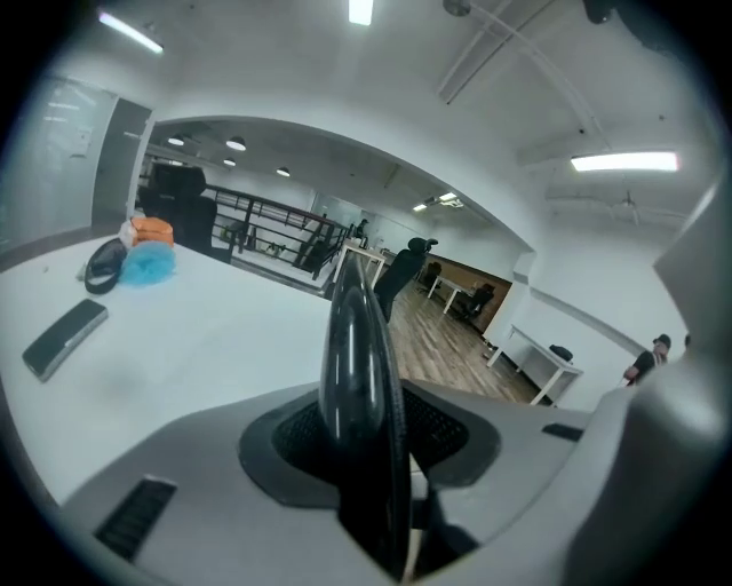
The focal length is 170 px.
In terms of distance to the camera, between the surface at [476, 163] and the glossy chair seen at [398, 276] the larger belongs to the surface at [476, 163].
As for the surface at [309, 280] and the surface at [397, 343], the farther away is the surface at [309, 280].
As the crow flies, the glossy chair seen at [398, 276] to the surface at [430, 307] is 3.21 m.
